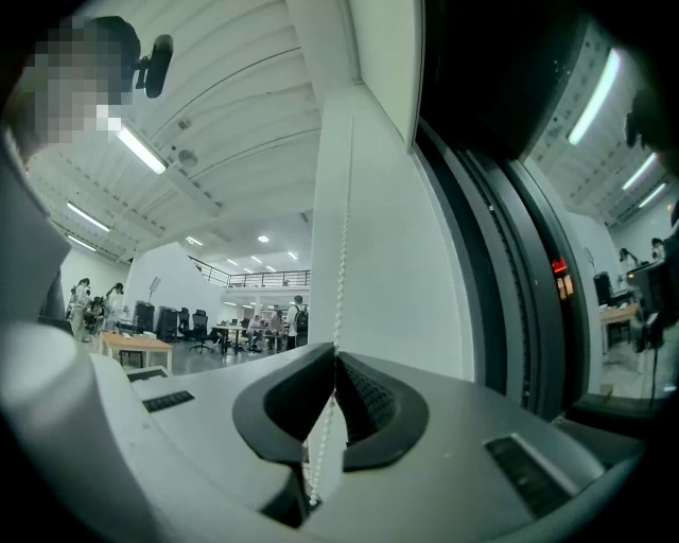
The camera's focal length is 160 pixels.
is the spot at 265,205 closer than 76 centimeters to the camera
no
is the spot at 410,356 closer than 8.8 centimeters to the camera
no
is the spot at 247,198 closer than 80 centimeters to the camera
no
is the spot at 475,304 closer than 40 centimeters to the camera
yes
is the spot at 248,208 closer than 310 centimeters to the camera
yes
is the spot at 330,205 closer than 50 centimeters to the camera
yes
